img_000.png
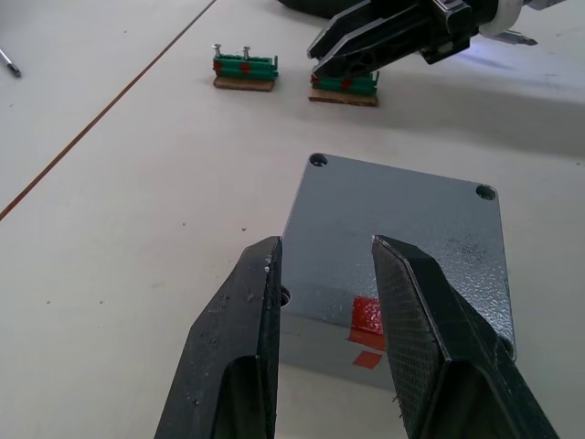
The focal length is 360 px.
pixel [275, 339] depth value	0.075 m
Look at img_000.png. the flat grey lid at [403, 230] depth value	0.130 m
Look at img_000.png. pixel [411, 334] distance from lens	0.070 m
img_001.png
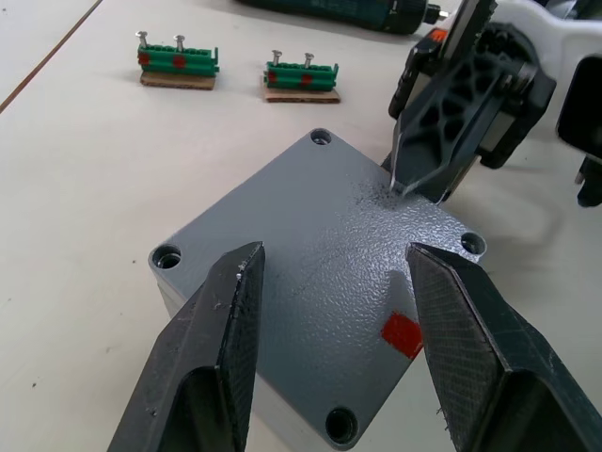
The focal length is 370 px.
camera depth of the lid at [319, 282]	0.101 m
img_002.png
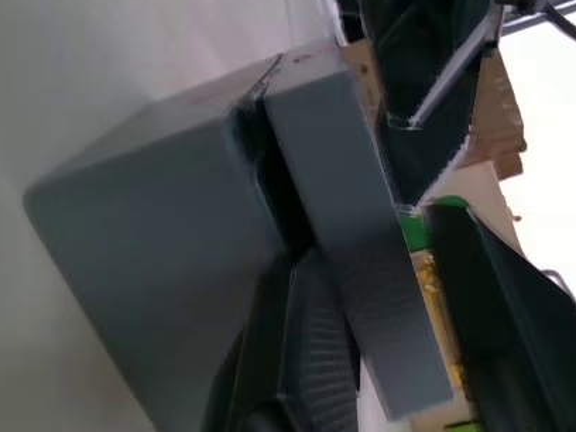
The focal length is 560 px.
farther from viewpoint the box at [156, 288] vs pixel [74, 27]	pixel [74, 27]
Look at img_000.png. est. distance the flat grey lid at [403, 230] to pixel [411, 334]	0.065 m
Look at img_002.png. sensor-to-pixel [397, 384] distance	0.105 m
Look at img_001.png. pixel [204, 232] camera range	0.106 m
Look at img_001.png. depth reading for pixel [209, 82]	0.233 m
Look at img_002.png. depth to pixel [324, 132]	0.090 m
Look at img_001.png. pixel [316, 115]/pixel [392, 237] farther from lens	pixel [316, 115]
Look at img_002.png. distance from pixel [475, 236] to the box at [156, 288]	0.056 m
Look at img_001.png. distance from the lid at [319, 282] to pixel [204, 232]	0.036 m
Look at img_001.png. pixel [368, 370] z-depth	0.089 m
